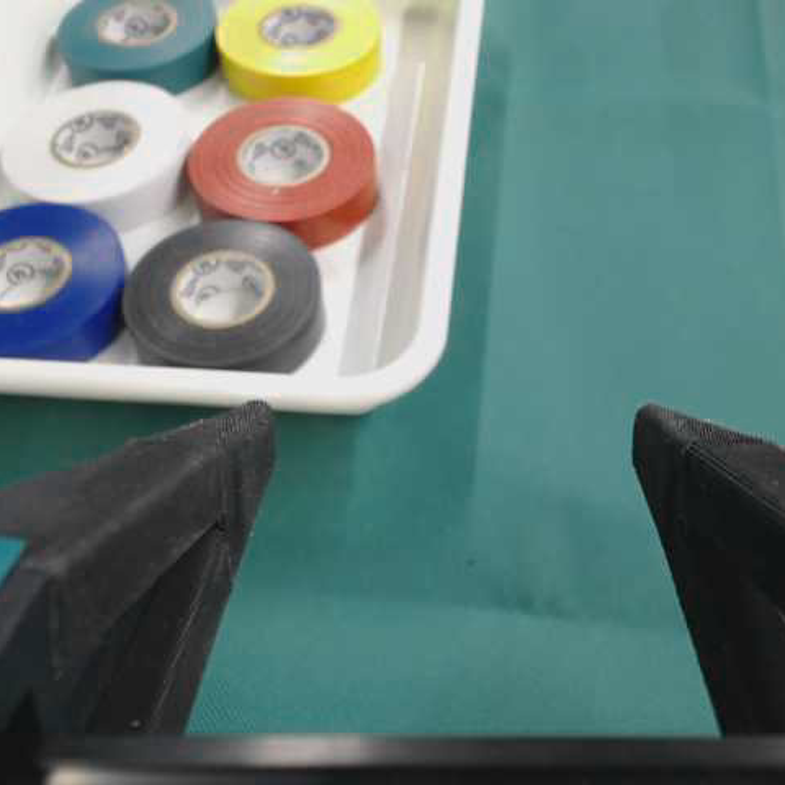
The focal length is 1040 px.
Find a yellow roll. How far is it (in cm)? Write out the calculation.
Location: (283, 48)
Endpoints: (219, 51), (380, 51)
Size in pixels = 380 − 219 = 161 px
Real size ≈ 7.2 cm
Distance from the camera = focal length × real size / size in pixels = 1040 × 7.2 / 161 = 46.5 cm
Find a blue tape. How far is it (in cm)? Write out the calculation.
Location: (156, 41)
Endpoints: (59, 46), (215, 46)
Size in pixels = 215 − 59 = 156 px
Real size ≈ 7.1 cm
Distance from the camera = focal length × real size / size in pixels = 1040 × 7.1 / 156 = 47.3 cm
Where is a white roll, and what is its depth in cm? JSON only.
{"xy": [102, 148], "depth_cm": 43.5}
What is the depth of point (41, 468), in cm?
35.3
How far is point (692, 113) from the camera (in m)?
0.463
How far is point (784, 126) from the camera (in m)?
0.456
